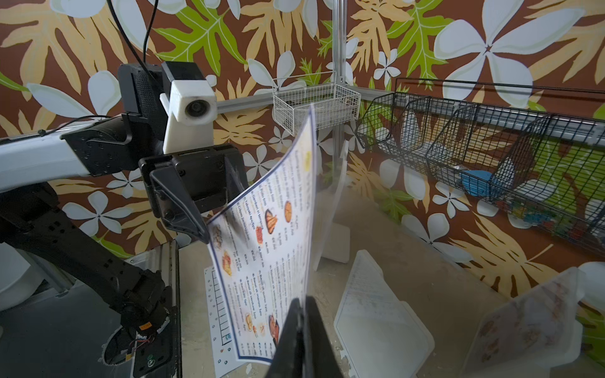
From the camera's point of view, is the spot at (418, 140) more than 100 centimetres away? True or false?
False.

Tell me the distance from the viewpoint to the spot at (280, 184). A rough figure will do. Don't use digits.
Thirteen centimetres.

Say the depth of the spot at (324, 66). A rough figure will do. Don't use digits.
Eighty centimetres.

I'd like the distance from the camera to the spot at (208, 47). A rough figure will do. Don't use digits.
Sixty centimetres.

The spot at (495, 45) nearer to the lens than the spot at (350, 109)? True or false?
True.

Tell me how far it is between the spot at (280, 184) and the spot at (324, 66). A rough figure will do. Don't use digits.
Seventy-nine centimetres.

